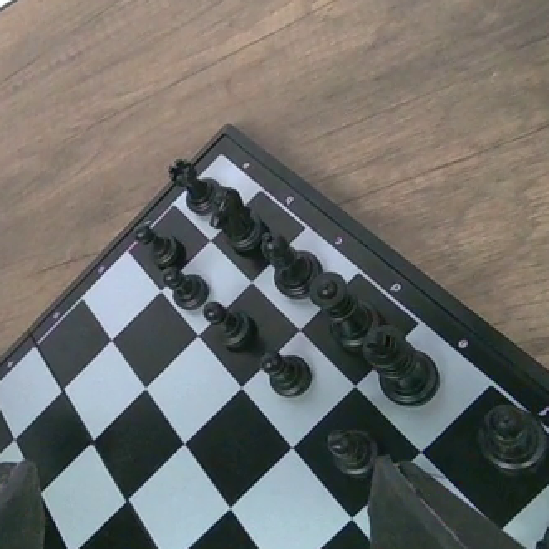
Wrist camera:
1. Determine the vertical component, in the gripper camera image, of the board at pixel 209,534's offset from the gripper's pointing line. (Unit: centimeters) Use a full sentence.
In the gripper frame, the board at pixel 209,534's up/down displacement from the approach line is 11.4 cm down.
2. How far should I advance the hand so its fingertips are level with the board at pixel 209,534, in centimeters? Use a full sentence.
Depth-wise, along the approach, the board at pixel 209,534 lies in front of the fingers by 9.9 cm.
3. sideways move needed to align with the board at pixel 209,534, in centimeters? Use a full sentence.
The off-center distance of the board at pixel 209,534 from the gripper centerline is 0.3 cm to the right.
